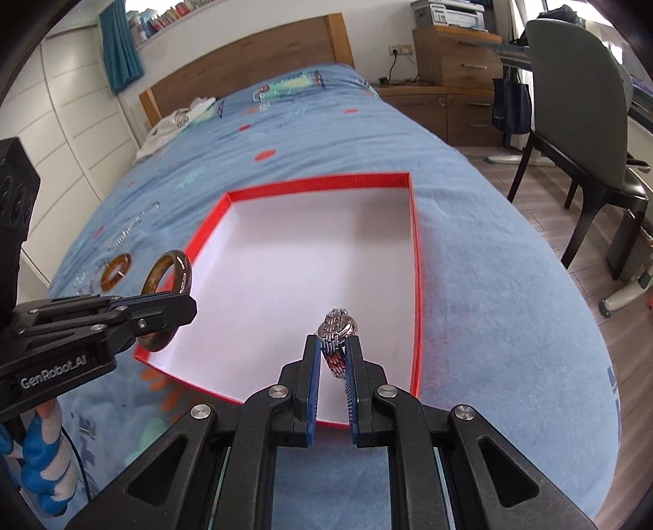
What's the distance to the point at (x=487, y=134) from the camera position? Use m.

around 1.252 m

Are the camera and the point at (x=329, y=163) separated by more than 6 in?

yes

